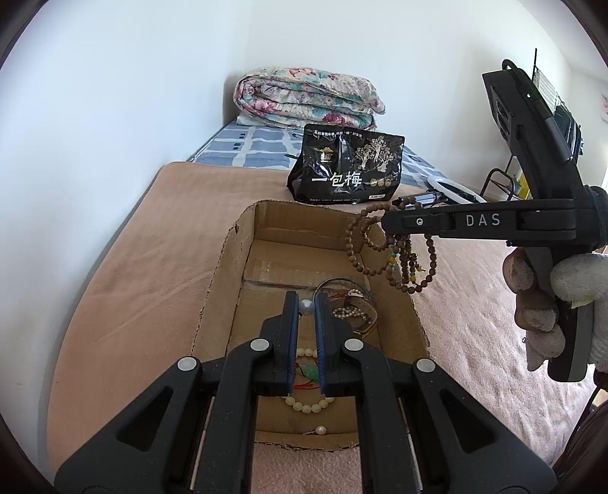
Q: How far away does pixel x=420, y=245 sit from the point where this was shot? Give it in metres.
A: Approximately 0.389 metres.
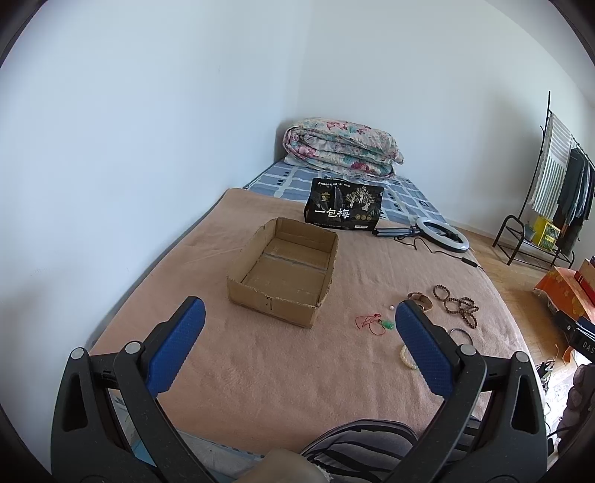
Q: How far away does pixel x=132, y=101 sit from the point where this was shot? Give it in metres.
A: Approximately 0.271 metres.
